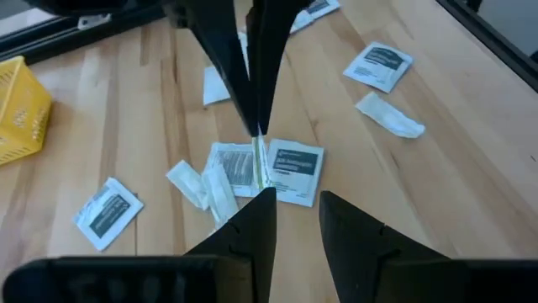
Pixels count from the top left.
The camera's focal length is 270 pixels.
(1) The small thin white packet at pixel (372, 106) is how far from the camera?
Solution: 25.0 centimeters.
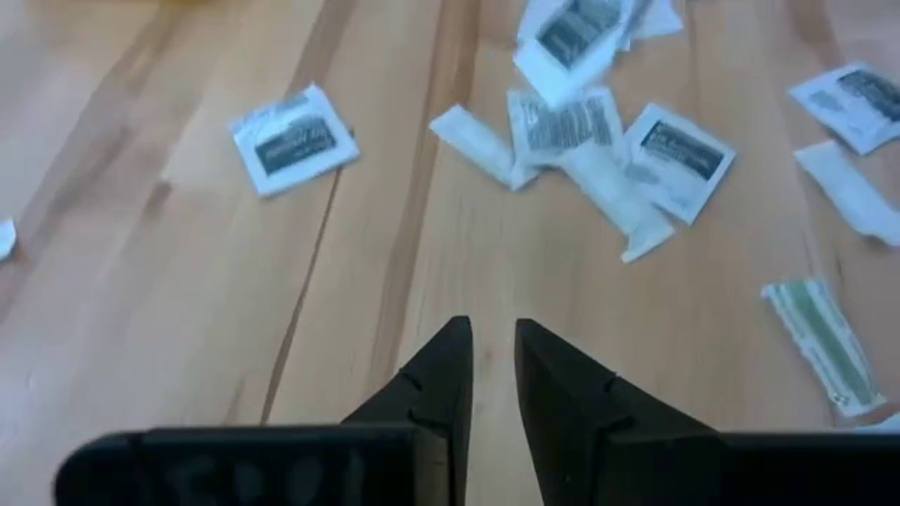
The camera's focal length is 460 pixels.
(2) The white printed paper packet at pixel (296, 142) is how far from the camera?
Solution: 22.6 centimeters.
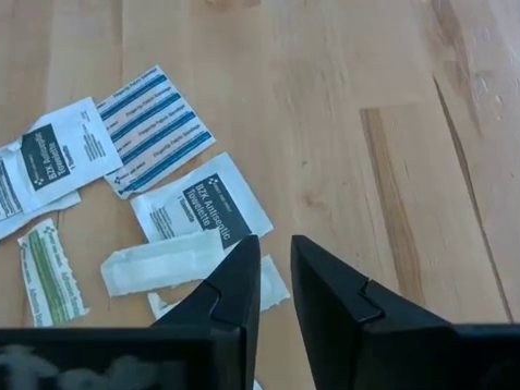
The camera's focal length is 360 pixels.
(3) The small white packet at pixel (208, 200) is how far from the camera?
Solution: 18.0 centimeters.
